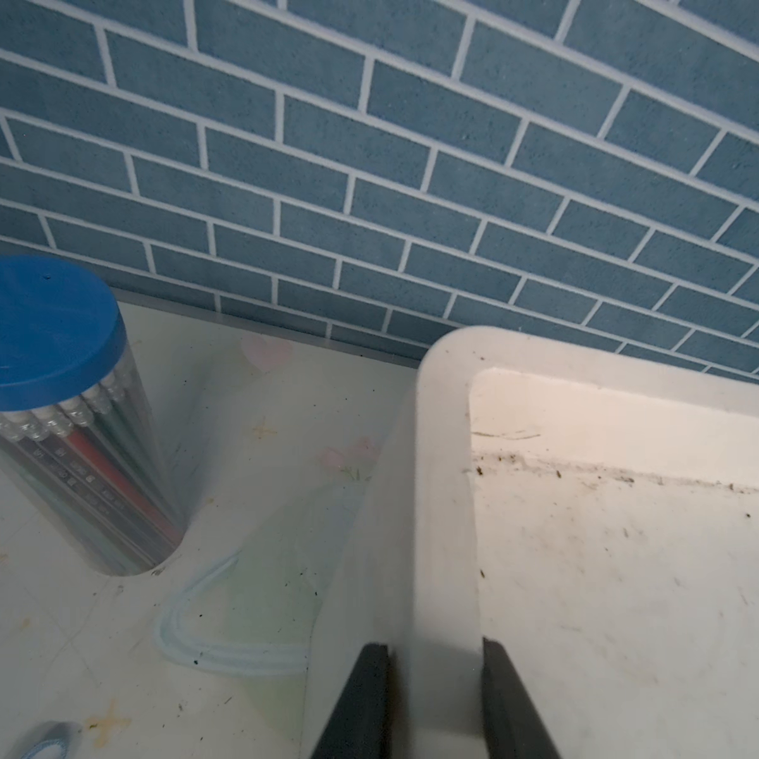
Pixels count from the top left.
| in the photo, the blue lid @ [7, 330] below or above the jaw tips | Above. |
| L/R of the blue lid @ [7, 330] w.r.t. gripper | Left. |
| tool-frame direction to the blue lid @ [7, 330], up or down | Up. |
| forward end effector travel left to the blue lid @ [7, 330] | 10cm. |
